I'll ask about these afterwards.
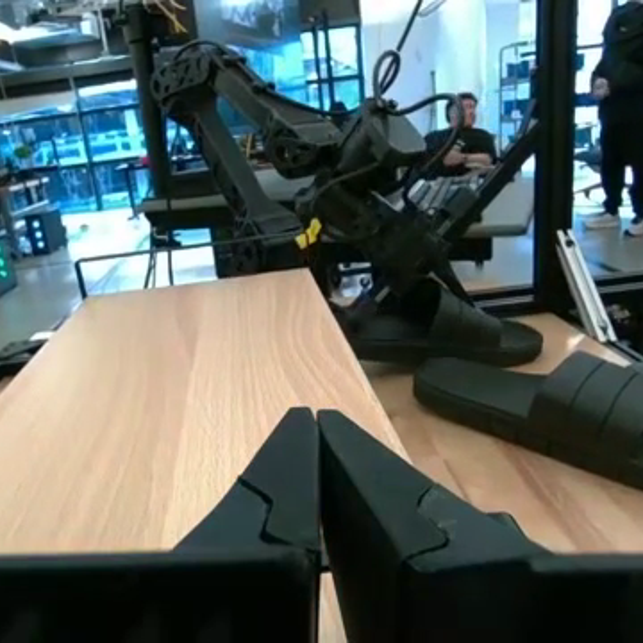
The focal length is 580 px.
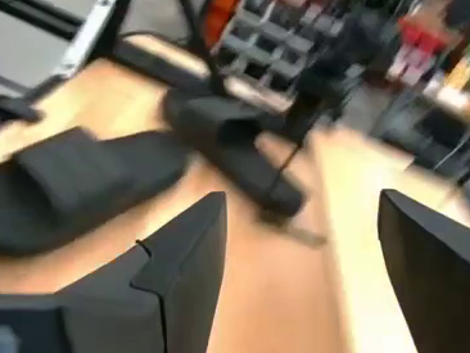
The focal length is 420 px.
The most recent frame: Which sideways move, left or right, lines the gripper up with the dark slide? left
